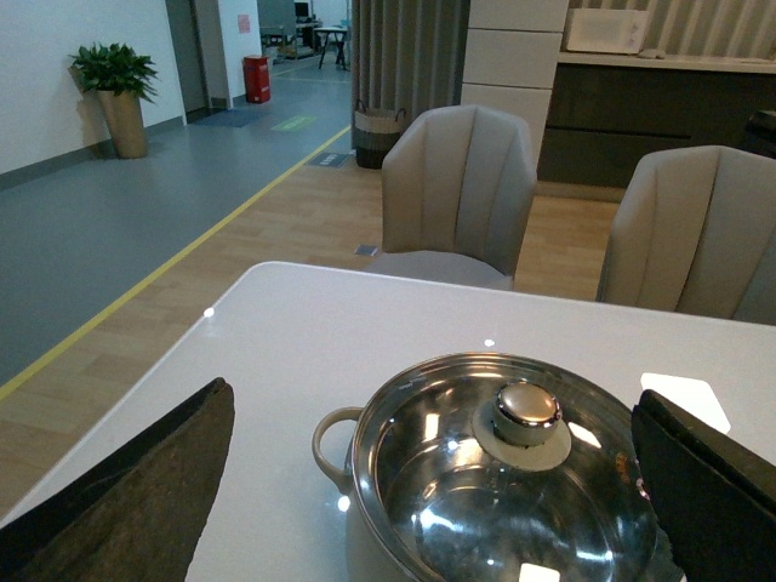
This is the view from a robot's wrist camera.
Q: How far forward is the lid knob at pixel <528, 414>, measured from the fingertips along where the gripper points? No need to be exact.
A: Around 17 centimeters to go.
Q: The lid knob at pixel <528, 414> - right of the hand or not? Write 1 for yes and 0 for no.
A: 1
